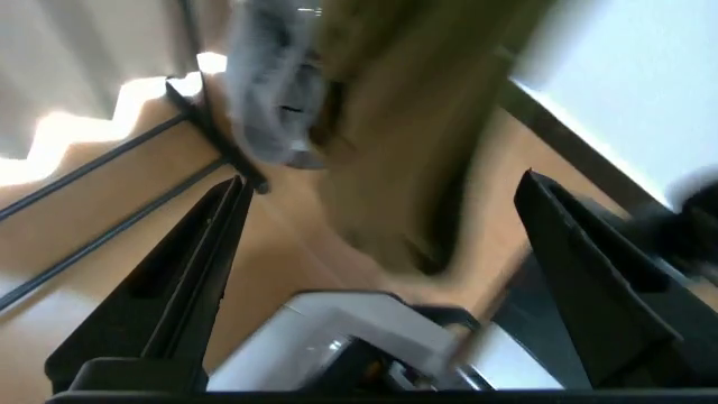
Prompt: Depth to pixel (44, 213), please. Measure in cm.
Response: 75.7 cm

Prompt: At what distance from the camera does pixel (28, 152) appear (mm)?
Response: 787 mm

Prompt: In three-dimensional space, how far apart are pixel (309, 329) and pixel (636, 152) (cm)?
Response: 102.9 cm

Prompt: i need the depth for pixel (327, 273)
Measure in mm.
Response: 831 mm

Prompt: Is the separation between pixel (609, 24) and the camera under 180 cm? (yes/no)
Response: yes

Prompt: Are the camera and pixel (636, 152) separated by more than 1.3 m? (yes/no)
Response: no

